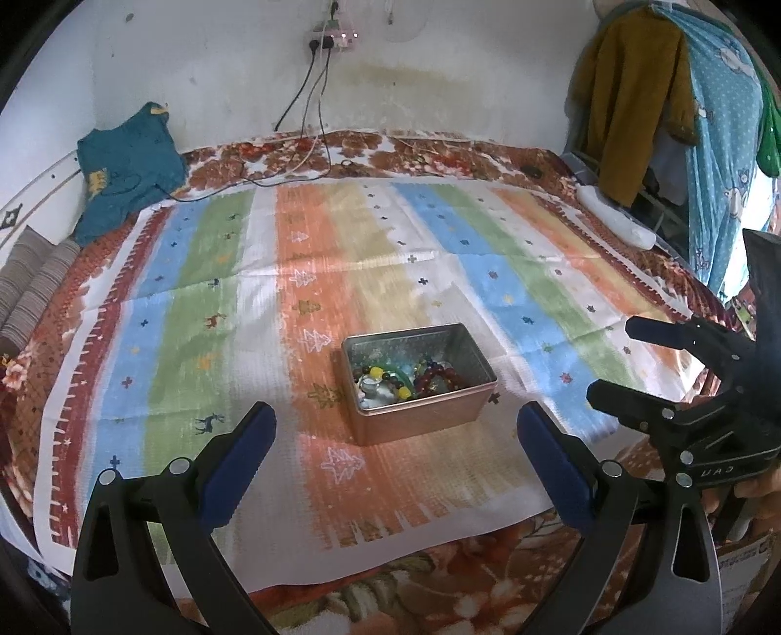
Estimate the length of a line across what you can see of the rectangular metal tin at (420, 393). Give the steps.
Actual size ≈ 11.2 cm
Opposite edges: (407, 329), (429, 432)
Size in the image = √((429 - 407)² + (432 - 329)²) = 105 px
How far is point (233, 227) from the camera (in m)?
0.539
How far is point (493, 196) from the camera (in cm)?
84.1
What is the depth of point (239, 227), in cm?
53.7
